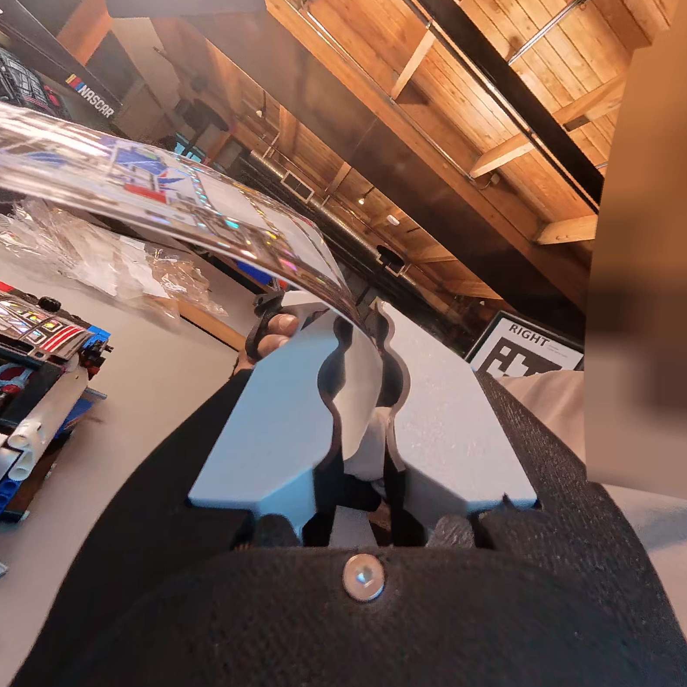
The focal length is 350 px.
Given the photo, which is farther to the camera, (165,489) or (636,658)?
(165,489)

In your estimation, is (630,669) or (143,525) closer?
(630,669)

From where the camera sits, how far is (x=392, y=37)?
11.031 feet

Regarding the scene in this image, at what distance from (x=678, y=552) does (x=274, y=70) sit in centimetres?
475.2

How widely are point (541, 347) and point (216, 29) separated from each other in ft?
15.292

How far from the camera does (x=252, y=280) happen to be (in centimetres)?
286.4

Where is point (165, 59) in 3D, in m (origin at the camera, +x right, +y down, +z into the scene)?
(-2.472, -3.981, 5.041)

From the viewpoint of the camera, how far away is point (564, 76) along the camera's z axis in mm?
2605

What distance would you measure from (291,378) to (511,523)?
0.059 m

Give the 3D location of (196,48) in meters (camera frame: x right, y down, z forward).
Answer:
(-1.969, -3.984, 4.836)

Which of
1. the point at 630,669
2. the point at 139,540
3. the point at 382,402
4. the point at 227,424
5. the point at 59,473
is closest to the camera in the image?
the point at 630,669

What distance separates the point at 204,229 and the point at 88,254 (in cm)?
56.8

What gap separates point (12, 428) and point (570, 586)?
0.236m

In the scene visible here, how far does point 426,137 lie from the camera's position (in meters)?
3.802

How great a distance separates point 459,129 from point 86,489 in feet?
15.379

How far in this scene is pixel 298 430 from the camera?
7.9 centimetres

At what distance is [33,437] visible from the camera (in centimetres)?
18.1

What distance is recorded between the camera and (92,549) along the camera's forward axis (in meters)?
0.060

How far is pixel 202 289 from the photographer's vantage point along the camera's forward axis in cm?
70.1

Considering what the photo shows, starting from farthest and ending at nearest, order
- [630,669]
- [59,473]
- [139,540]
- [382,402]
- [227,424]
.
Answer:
[59,473]
[382,402]
[227,424]
[139,540]
[630,669]

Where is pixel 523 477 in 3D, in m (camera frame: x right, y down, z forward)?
(0.035, 0.026, 0.067)

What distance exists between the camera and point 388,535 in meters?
0.434

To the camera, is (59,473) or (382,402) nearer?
(382,402)
